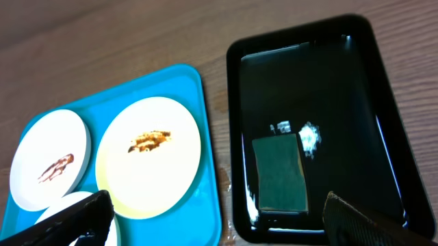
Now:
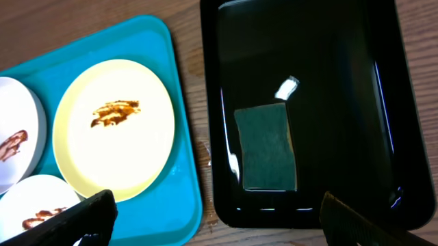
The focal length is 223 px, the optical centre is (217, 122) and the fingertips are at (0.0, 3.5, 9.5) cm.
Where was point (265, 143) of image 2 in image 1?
[279, 168]
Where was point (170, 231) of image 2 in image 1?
out of view
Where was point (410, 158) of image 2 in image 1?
[410, 185]
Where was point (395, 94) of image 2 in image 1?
[391, 129]
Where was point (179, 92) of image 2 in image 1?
[206, 125]
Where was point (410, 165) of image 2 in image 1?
[411, 191]
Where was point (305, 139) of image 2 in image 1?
[314, 165]
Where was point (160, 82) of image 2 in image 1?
[190, 115]
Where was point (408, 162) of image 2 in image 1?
[409, 189]
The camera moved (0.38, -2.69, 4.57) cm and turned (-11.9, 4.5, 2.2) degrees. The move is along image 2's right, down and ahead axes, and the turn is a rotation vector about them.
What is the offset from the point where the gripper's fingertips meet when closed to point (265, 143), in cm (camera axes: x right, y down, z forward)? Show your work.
Same point in image 1: (279, 168)
Lens distortion: small
Corrected for the turn = (279, 168) rotated by (11.9, -4.5, -2.2) degrees = (260, 119)
Shift in y = 119 − 143 = -24 px
Pixels from centre = 119 − 122 = -3 px
Depth = (focal length × move down − pixels from centre × move ahead) ÷ shift = (223 × (-2.69) − (-3) × 4.57) ÷ (-24) = (-599.87 − (-13.71)) ÷ (-24) = -586.16 ÷ (-24) = 24.4 cm
Right of the camera ≈ 5.4 cm
Down from the camera ≈ 2.4 cm
From the fingertips = (right, down, depth) − fingertips = (5.4, 2.4, 24.4) − (0.0, 3.5, 9.5) = (5.4, -1.1, 14.9) cm
If I closed now, would that point be between the fingertips? no
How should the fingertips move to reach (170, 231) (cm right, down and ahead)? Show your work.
Same point in image 1: out of view, so can't triangulate
Estimated depth ≈ 27.2 cm
Right of the camera ≈ -5.7 cm
Down from the camera ≈ 13.5 cm
From the fingertips = (right, down, depth) − fingertips = (-5.7, 13.5, 27.2) − (0.0, 3.5, 9.5) = (-5.7, 10.0, 17.7) cm
If I closed now, would that point be between the fingertips? no
